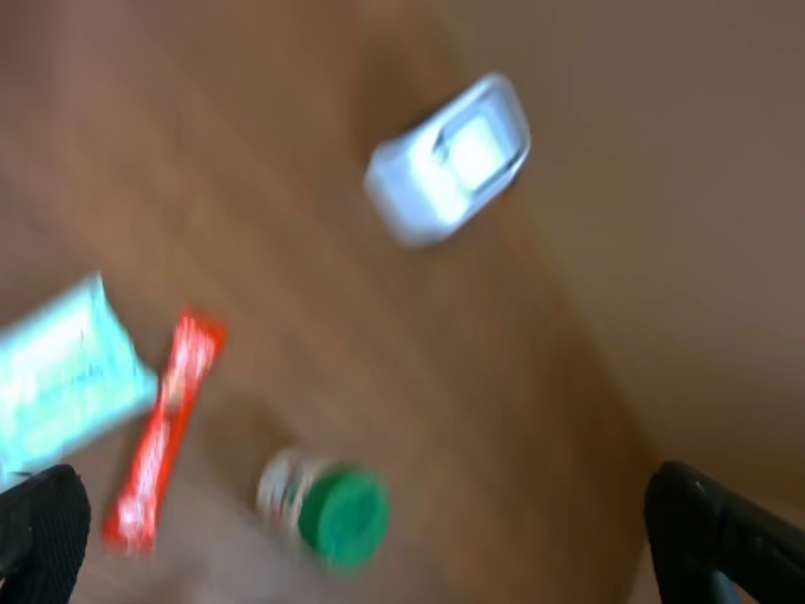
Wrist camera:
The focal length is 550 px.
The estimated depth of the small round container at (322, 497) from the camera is 36 cm.
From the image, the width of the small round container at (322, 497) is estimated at 6 cm.
